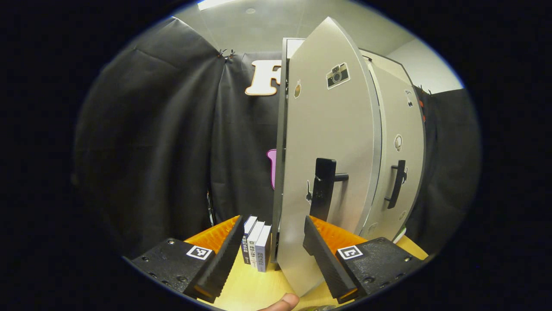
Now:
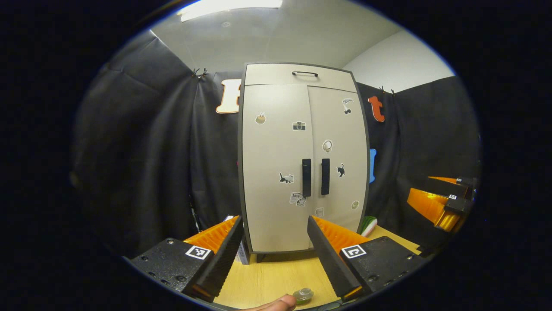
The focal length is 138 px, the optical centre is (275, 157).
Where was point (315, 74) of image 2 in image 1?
[369, 58]
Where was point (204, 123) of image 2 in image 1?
[230, 106]
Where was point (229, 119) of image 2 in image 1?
[260, 103]
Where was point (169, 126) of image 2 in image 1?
[188, 107]
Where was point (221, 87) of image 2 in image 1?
[251, 67]
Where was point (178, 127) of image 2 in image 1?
[199, 109]
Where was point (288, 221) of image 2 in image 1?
hidden
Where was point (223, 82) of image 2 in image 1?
[254, 62]
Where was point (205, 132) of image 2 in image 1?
[231, 117]
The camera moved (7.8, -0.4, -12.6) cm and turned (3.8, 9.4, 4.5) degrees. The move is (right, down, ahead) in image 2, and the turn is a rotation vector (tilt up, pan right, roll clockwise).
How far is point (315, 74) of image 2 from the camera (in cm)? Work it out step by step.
Match in image 1: (369, 58)
Lens distortion: too large to triangulate
Depth ~ 46.4 cm
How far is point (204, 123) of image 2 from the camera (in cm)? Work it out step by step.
Match in image 1: (230, 106)
Lens distortion: too large to triangulate
Depth ~ 81.8 cm
